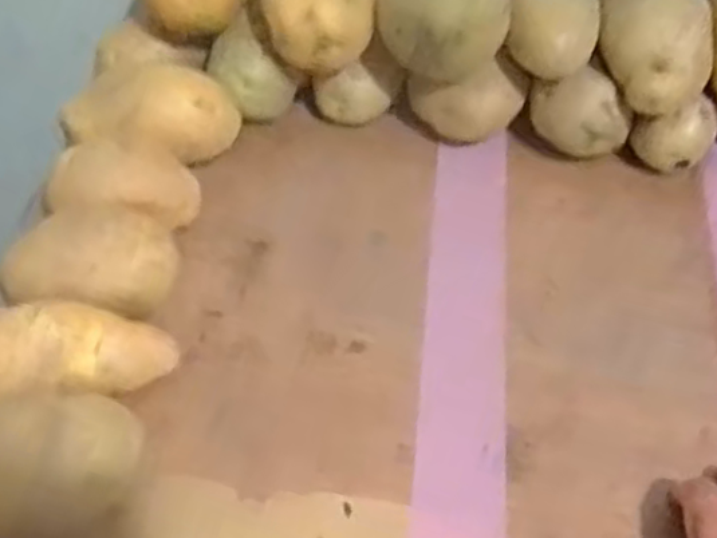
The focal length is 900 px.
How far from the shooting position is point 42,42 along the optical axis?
0.71 m

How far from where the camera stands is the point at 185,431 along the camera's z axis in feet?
1.47

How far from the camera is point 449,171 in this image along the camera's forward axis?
1.971ft

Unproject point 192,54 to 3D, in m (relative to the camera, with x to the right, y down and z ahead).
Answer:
(-0.111, -0.142, 0.606)

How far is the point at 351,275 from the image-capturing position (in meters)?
0.53

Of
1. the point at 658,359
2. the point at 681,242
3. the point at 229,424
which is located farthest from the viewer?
the point at 681,242

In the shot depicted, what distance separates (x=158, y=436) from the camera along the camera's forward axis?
446mm

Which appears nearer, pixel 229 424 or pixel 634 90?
pixel 229 424

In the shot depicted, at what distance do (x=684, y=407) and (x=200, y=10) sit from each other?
14.75 inches

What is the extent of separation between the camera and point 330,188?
22.95 inches

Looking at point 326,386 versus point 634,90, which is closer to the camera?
point 326,386

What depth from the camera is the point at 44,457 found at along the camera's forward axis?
0.38 m

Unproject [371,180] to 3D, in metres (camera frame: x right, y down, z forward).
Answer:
(0.009, -0.058, 0.593)

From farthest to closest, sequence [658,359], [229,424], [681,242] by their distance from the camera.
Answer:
[681,242] > [658,359] > [229,424]

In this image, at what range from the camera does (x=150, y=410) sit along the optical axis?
45.6 cm

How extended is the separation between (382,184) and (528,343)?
15.2 cm

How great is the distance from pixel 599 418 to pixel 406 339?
0.366 feet

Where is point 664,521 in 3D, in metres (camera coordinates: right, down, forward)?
(0.147, 0.122, 0.426)

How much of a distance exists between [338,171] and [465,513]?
0.842 feet

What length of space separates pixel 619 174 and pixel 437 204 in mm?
125

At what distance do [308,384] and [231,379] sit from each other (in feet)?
0.14

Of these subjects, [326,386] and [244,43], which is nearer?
[326,386]

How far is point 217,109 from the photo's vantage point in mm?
551
